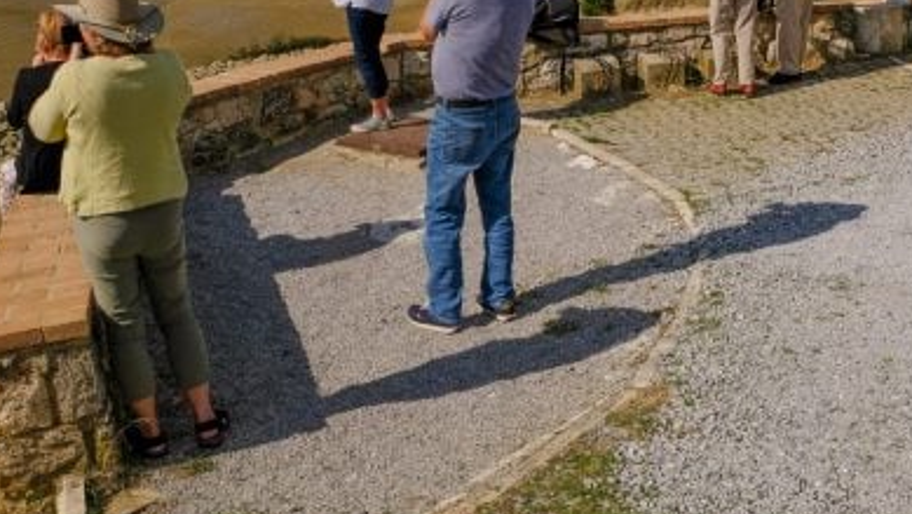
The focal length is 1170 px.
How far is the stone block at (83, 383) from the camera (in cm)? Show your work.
Edges: (79, 343), (79, 422)
True size: about 28.3 cm
Size in the image = 422 - 343 = 79 px
Depth = focal length * true size / size in the image = 1170 * 28.3 / 79 = 419.1 cm
